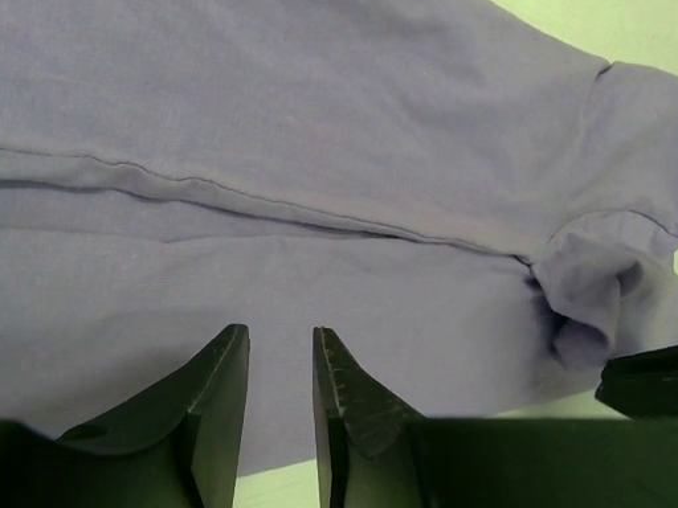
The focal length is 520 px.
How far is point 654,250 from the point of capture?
42.5cm

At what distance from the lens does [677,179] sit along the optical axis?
44.3 centimetres

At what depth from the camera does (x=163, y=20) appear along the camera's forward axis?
0.17m

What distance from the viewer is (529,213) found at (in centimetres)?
31.4

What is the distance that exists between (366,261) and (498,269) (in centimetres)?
10.1

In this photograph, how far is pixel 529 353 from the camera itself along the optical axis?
0.33 meters

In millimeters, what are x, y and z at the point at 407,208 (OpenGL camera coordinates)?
(32, 21, -250)

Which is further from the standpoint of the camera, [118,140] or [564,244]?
[564,244]

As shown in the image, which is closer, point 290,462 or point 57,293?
point 57,293

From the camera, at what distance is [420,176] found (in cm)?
25.4

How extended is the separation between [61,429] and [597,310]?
286mm

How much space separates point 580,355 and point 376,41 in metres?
0.22

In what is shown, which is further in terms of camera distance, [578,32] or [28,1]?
[578,32]

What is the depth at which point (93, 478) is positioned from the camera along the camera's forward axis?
44 millimetres

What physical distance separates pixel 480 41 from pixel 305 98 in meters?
0.12

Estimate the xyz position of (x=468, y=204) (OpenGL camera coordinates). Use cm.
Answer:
(6.7, 2.6, -27.9)

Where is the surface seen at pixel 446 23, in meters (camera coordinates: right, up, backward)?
(0.052, 0.111, -0.260)

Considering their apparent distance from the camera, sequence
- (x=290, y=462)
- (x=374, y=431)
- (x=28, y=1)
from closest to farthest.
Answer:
(x=374, y=431), (x=28, y=1), (x=290, y=462)

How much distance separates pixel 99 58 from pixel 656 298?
13.14 inches

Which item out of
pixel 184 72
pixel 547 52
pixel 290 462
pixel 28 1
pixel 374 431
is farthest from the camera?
pixel 547 52

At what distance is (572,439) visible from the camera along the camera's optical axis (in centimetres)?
3.5

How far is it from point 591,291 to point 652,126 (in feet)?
0.54

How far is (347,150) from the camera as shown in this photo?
0.736ft
